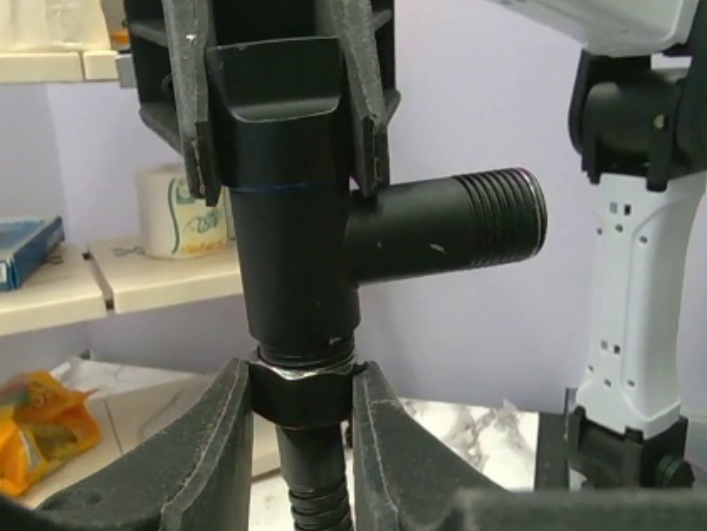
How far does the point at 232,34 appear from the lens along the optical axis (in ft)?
0.583

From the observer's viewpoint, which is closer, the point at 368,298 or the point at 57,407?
the point at 57,407

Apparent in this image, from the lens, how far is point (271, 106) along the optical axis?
11.7 centimetres

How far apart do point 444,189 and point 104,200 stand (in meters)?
0.932

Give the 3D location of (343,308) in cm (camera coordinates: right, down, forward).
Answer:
(-0.2, 0.9, 13.3)

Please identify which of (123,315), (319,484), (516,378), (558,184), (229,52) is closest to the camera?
(229,52)

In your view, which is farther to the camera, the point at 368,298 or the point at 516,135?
the point at 368,298

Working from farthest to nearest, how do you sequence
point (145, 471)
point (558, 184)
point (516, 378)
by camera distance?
point (516, 378) → point (558, 184) → point (145, 471)

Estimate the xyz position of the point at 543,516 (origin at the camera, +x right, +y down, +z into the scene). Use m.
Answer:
(0.010, 0.013, 0.034)

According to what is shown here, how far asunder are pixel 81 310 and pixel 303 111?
0.511 meters

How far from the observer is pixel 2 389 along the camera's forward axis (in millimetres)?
687

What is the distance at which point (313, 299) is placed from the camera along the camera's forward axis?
128 mm

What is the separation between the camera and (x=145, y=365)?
3.279 feet

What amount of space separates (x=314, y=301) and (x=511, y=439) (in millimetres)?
690

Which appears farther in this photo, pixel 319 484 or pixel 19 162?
pixel 19 162

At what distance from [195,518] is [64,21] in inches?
21.32

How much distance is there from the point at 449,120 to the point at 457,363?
12.68 inches

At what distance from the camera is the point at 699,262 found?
2.510ft

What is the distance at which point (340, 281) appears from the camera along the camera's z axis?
0.129 m

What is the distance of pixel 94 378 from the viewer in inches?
37.20

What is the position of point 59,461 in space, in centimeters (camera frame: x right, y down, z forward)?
(-30.6, 20.3, 66.3)

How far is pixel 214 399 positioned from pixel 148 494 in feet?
0.140

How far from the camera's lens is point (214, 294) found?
0.620 meters
